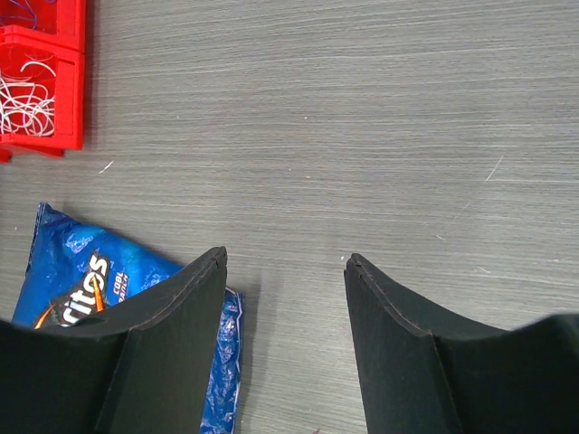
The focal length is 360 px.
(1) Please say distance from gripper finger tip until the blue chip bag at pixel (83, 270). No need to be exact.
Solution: 35 cm
